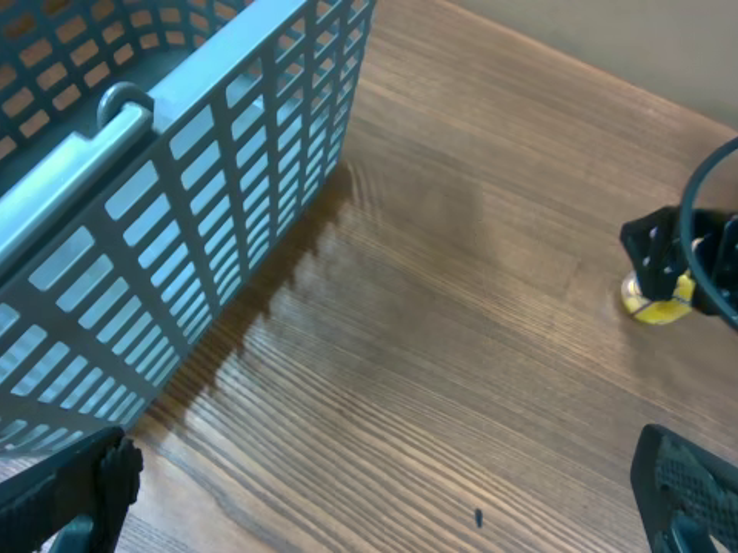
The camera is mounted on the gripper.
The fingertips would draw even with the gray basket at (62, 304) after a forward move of 102 mm.
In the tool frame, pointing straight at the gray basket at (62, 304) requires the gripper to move down.
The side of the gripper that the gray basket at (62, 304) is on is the left.
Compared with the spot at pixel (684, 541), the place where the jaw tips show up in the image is higher.
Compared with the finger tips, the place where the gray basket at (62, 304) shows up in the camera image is higher.
